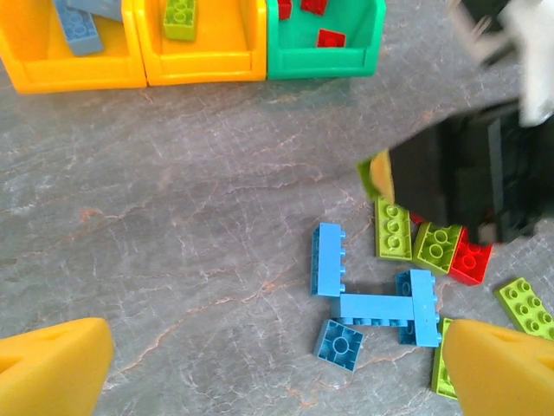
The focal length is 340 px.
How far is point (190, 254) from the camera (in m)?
0.314
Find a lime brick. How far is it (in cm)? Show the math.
Location: (178, 16)
Edges: (163, 20), (195, 21)
Size in pixels = √((195 - 163)² + (21 - 20)²) = 32 px
True size ≈ 3.5 cm
Distance from the camera = focal length · true size / size in pixels = 340 · 3.5 / 32 = 37.2 cm
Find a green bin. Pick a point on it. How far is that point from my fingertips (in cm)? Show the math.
Where the fingertips would meet: pixel (277, 335), depth ≈ 9.4 cm
Green bin: pixel (320, 61), depth ≈ 35.6 cm
Ahead = object depth - fingertip depth = 35.6 - 9.4 = 26.2 cm
Right of the fingertips ≈ 4.9 cm
Down from the fingertips ≈ -18.9 cm
Total distance = √(ahead² + right² + down²) = √(26.2² + 4.9² + (-18.9)²) = 32.7 cm
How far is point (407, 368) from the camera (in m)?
0.300
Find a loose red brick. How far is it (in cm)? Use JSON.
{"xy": [469, 260], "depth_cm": 32.1}
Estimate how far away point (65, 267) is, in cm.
29.8
